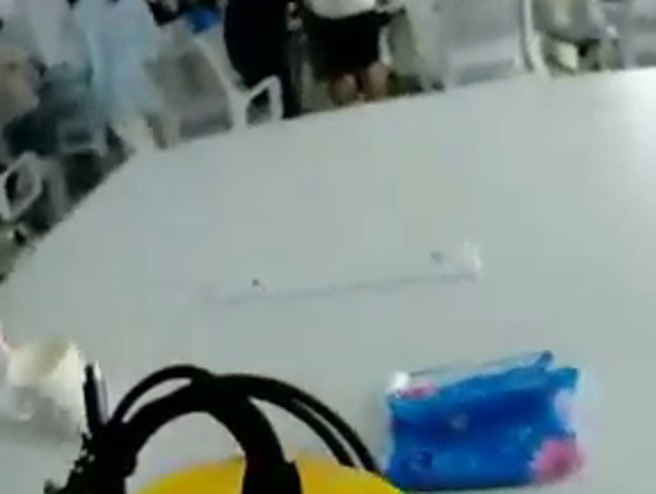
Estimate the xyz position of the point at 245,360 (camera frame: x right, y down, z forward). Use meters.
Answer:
(-0.073, 0.102, 0.425)

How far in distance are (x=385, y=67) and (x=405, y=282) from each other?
7.763 ft

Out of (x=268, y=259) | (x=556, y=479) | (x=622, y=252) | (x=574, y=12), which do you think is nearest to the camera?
(x=556, y=479)

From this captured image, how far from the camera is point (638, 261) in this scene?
397 millimetres

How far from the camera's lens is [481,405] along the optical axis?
291 millimetres

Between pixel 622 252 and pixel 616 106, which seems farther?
pixel 616 106

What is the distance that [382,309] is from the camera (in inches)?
17.38

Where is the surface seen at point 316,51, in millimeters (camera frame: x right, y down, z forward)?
(-44, -1061, 2491)

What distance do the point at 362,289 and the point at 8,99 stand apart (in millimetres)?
3354

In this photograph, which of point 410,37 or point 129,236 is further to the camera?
point 410,37

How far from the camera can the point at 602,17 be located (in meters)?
2.093

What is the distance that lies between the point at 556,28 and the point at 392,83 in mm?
1045

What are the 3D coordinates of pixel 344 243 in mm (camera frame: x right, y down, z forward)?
(18, -4, 551)

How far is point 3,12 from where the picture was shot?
8.813 feet

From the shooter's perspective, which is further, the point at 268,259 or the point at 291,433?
the point at 268,259

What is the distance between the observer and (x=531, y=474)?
0.856 feet

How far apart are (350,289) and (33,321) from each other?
0.437 meters

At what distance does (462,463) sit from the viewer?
278 millimetres

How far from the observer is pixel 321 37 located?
7.960ft

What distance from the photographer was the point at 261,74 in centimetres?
256.7

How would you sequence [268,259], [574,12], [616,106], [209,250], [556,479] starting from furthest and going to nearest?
[574,12], [616,106], [209,250], [268,259], [556,479]

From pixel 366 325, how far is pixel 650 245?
300 mm

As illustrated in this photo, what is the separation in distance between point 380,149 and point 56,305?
54.3 centimetres
